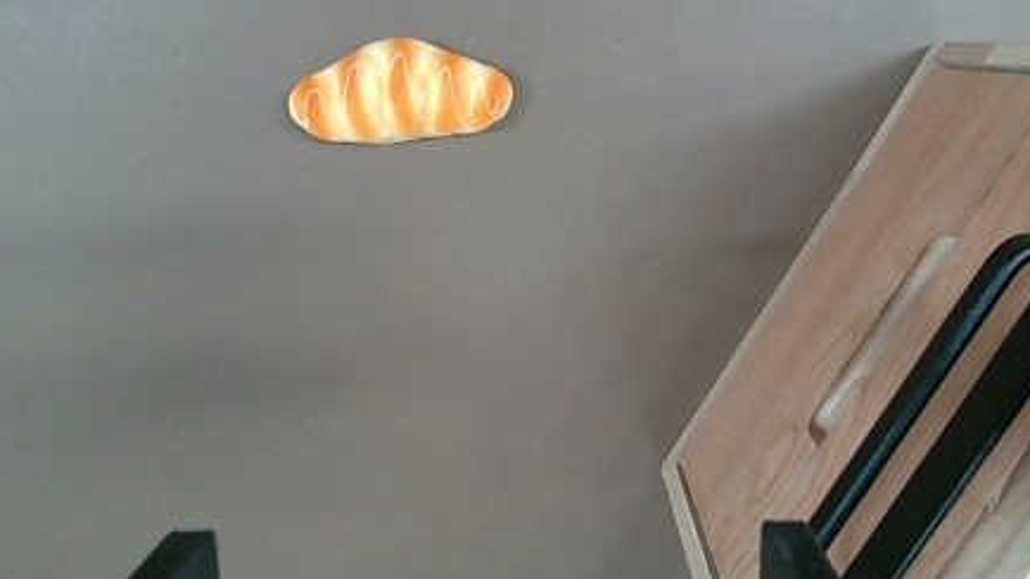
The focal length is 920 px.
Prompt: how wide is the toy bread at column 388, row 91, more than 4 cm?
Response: Yep.

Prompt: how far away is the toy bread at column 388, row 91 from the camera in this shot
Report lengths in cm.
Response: Its depth is about 54.7 cm.

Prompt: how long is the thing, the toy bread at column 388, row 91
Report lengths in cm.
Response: 13.1 cm, roughly.

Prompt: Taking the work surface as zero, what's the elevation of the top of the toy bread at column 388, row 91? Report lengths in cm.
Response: Its top is 3.3 cm up.

